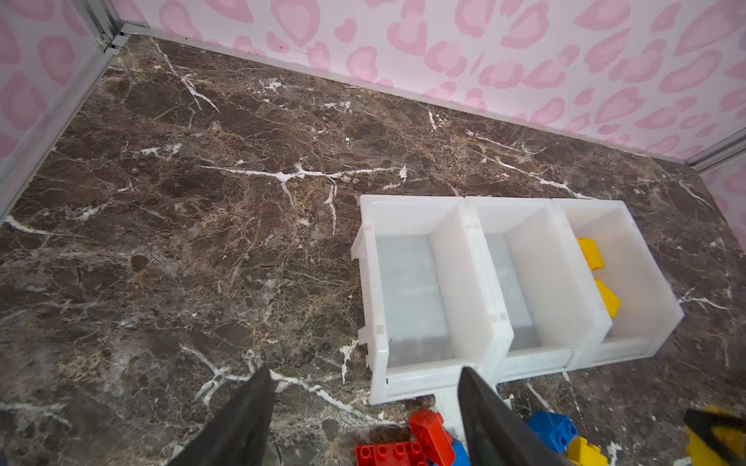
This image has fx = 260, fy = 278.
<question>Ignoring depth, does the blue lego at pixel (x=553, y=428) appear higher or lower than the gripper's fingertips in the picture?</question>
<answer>lower</answer>
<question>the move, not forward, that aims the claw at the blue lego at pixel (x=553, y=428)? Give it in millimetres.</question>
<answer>187mm right, then 191mm down</answer>
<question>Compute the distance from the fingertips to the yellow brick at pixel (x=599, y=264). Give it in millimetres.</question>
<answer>~412mm</answer>
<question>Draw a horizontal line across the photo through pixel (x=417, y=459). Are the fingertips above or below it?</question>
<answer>above</answer>
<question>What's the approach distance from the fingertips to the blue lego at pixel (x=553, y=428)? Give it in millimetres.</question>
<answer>~86mm</answer>
